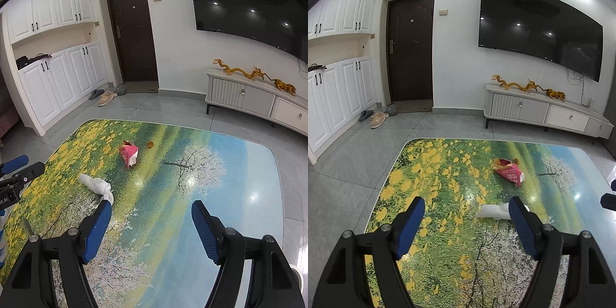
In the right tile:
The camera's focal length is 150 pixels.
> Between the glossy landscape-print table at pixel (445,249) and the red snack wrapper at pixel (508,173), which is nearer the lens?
the glossy landscape-print table
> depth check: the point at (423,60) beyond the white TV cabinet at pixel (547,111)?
yes
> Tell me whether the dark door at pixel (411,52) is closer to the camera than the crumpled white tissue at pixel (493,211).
no
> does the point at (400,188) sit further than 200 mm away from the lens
yes
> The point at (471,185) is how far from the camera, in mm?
about 270 mm
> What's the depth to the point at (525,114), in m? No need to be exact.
about 1.29 m
